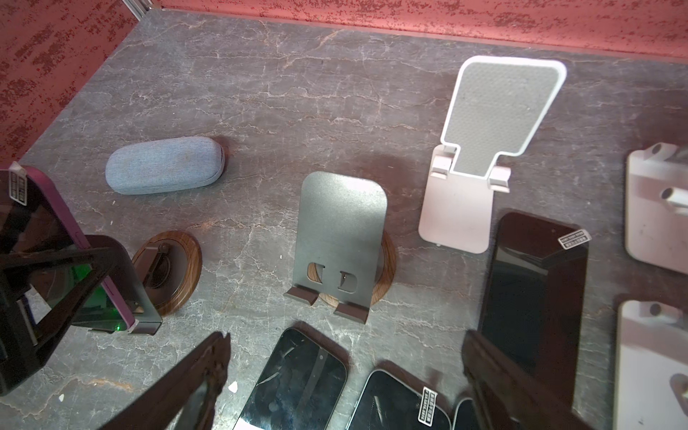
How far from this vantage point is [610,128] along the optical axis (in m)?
0.264

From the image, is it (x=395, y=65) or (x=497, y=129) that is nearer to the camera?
(x=497, y=129)

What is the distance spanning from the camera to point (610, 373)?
19.2 cm

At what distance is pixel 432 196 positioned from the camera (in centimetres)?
26.2

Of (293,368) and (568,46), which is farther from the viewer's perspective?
(568,46)

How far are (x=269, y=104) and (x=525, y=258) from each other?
0.360 meters

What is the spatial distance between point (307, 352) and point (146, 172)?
28.6 centimetres

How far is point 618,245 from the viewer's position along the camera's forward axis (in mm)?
223

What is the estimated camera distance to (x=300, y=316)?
245mm

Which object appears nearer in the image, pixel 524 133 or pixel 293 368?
pixel 524 133

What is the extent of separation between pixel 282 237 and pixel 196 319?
12.1 cm

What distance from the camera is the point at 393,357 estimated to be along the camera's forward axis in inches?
8.69

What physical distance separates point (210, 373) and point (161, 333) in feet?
0.772

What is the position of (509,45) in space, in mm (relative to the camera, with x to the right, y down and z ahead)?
(237, -213, 337)

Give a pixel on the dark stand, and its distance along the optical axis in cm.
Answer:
[145,327], 23.4 cm

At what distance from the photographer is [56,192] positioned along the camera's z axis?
0.160m

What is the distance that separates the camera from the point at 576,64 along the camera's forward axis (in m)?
0.300

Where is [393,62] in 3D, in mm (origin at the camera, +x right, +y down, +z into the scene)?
(77, -198, 350)
